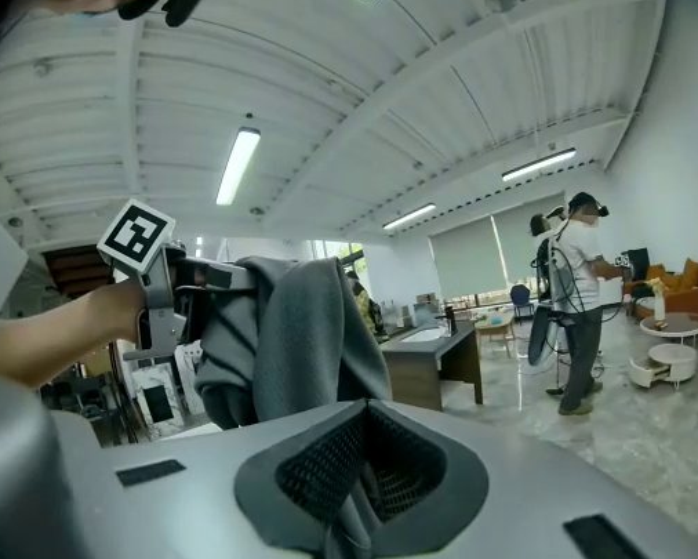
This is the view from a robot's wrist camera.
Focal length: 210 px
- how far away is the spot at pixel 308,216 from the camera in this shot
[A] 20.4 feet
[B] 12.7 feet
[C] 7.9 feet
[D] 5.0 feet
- B
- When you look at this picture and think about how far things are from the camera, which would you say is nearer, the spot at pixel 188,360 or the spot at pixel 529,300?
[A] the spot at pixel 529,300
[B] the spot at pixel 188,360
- B
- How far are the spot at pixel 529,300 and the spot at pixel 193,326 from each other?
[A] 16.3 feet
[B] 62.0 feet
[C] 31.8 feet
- A
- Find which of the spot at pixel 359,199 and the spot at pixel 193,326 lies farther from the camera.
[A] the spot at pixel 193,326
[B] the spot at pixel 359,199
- B
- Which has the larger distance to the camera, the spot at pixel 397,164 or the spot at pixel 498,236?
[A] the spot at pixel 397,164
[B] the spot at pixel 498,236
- B
